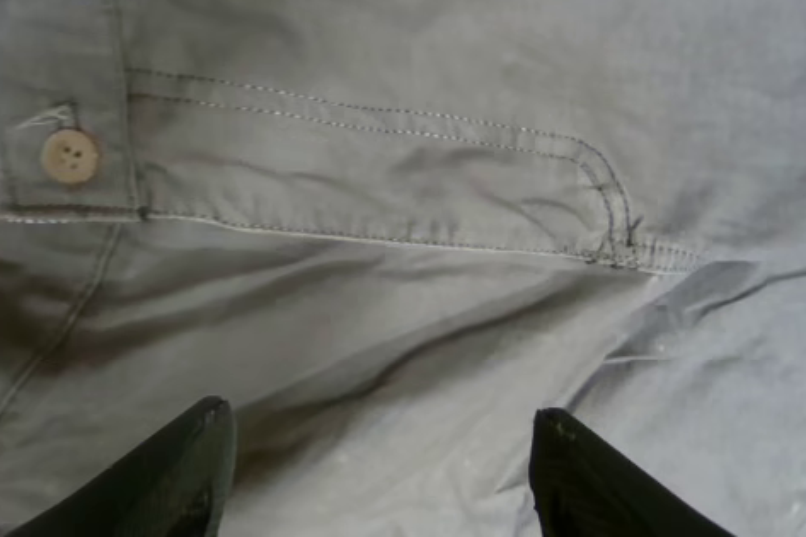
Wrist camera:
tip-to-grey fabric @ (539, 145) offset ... 2.3 inches right, 0.4 inches up, 5.1 inches forward
